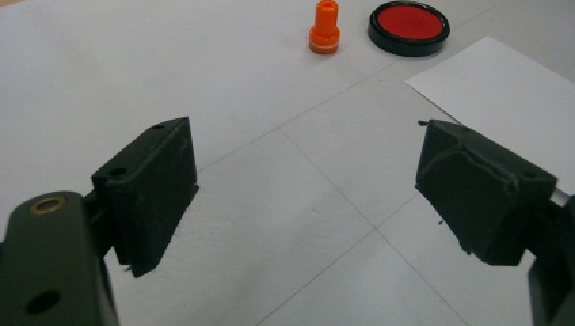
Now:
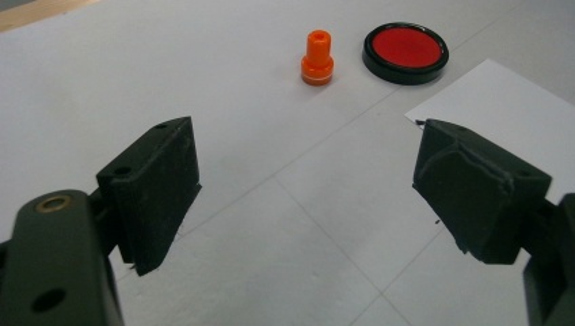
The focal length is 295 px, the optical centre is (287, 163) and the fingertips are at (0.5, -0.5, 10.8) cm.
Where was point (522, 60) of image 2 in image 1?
[521, 39]
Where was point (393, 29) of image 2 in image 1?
[398, 6]
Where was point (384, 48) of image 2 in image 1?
[388, 22]
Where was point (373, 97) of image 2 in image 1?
[376, 65]
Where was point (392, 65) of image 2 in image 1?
[395, 37]
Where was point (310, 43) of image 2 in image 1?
[318, 11]
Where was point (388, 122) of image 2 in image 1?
[389, 88]
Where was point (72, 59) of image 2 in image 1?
[93, 23]
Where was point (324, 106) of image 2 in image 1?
[329, 72]
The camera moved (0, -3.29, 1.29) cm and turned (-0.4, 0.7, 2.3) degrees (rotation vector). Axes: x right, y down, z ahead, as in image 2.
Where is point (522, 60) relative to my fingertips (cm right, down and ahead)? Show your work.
In image 1: (521, 39)
Lens distortion: small
Corrected for the turn = (521, 39) rotated by (0.4, -0.7, -2.3) degrees = (511, 29)
Shift in y = 29 - 60 = -31 px
Pixels from centre = 29 - 163 = -134 px
Depth = (focal length × move down - pixels from centre × move ahead) / shift = (295 × (-3.29) - (-134) × 1.29) / (-31) = (-970.55 - (-172.86)) / (-31) = -797.69 / (-31) = 25.7 cm
Right of the camera ≈ 20.7 cm
Down from the camera ≈ -9.0 cm
Offset = (right, down, depth) - fingertips = (20.7, -9.0, 25.7) - (0.5, -0.5, 10.8) = (20.2, -8.5, 14.9) cm
Between the fingers? no
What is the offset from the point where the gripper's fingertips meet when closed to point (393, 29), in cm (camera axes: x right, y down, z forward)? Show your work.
In image 1: (398, 6)
Lens distortion: small
Corrected for the turn = (398, 6) rotated by (0.4, -0.7, -2.3) degrees = (388, 0)
Shift in y = 0 - 29 = -29 px
Pixels from centre = 0 - 163 = -163 px
Depth = (focal length × move down - pixels from centre × move ahead) / shift = (295 × (-3.29) - (-163) × 1.29) / (-29) = (-970.55 - (-210.27)) / (-29) = -760.28 / (-29) = 26.2 cm
Right of the camera = (x - centre x) × depth / focal length = (393 - 287) × 26.2 / 295 = 9.4 cm
Down from the camera = (y - centre y) × depth / focal length = (29 - 163) × 26.2 / 295 = -11.9 cm
Offset = (right, down, depth) - fingertips = (9.4, -11.9, 26.2) - (0.5, -0.5, 10.8) = (8.9, -11.4, 15.4) cm
Between the fingers? no
